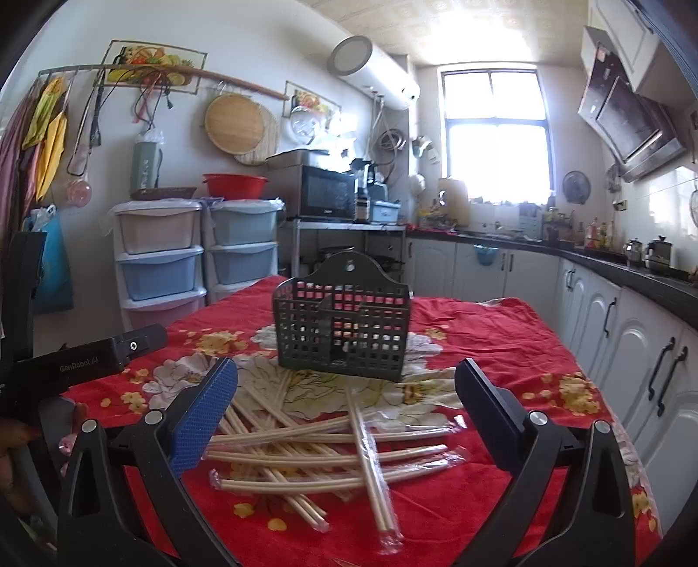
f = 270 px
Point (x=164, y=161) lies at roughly 92 cm from the camera.
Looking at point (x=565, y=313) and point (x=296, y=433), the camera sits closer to point (x=296, y=433).
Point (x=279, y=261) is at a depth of 144 cm.
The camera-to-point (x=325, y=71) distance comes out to 158 cm.
